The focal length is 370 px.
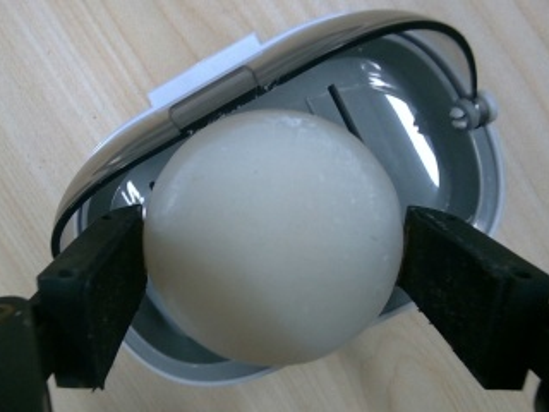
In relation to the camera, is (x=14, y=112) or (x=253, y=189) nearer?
(x=253, y=189)

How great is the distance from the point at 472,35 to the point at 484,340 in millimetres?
131

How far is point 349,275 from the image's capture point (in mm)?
78

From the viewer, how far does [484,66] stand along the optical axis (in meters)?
0.157

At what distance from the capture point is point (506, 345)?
0.233 feet

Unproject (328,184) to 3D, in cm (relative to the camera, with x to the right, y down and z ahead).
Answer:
(1.1, -0.4, 7.7)

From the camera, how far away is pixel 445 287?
3.23 inches

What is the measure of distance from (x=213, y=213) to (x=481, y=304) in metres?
0.053

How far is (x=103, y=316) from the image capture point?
0.068 m

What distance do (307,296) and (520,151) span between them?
132mm

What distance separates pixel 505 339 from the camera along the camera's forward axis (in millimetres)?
71

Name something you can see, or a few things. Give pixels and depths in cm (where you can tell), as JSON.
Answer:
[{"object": "smooth white egg-shaped ball", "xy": [273, 236], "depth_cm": 7.5}, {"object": "case", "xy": [436, 162]}]

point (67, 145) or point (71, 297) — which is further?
point (67, 145)

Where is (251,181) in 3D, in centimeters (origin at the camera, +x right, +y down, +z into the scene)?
(-0.5, -0.5, 7.5)

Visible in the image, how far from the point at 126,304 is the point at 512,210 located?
15.6cm

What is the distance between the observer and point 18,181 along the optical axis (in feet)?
0.511

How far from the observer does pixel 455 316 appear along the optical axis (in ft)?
0.260
